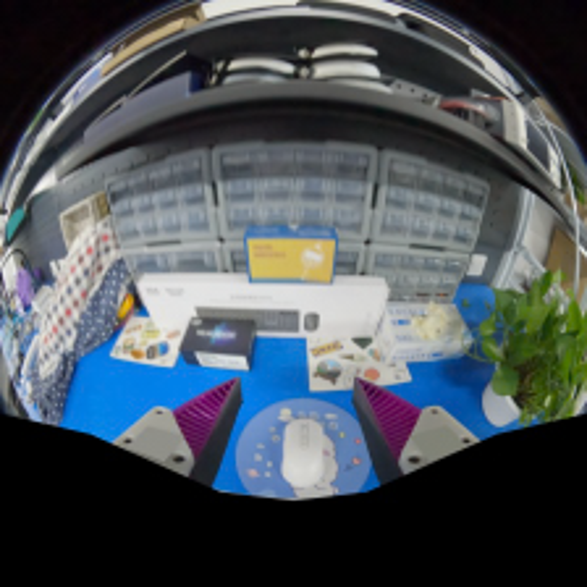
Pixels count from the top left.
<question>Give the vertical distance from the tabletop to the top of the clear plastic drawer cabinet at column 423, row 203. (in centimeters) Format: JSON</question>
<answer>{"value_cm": 36.9}</answer>
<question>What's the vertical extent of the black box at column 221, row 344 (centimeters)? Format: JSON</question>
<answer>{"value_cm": 5.5}</answer>
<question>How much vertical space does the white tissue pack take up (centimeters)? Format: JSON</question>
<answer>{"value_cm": 9.8}</answer>
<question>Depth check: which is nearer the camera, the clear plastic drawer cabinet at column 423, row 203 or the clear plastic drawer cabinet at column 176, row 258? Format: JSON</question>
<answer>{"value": "clear plastic drawer cabinet at column 423, row 203"}</answer>
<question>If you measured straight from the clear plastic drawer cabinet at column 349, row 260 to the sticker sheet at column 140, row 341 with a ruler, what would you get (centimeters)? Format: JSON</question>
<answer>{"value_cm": 52.7}</answer>
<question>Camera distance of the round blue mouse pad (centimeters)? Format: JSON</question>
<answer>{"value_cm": 30.2}</answer>
